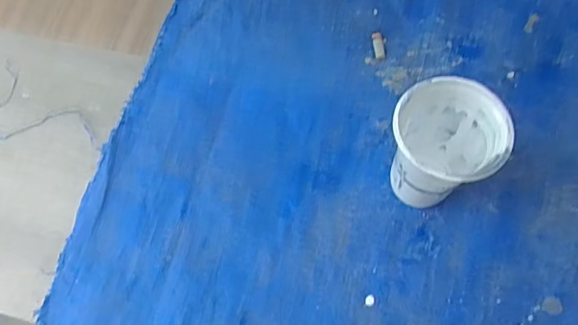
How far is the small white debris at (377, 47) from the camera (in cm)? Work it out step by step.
Opposite edges: (376, 31), (380, 59)
Physical size ~ 3.2 cm
Size in pixels = sqrt((380 - 376)**2 + (59 - 31)**2) = 28 px
Focal length ~ 470 px
Distance = focal length * physical size / size in pixels = 470 * 3.2 / 28 = 53.7 cm
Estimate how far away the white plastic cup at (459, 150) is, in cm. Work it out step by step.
Opposite edges: (433, 77), (432, 205)
Physical size ~ 11.3 cm
Size in pixels = sqrt((433 - 432)**2 + (205 - 77)**2) = 128 px
Distance = focal length * physical size / size in pixels = 470 * 11.3 / 128 = 41.5 cm
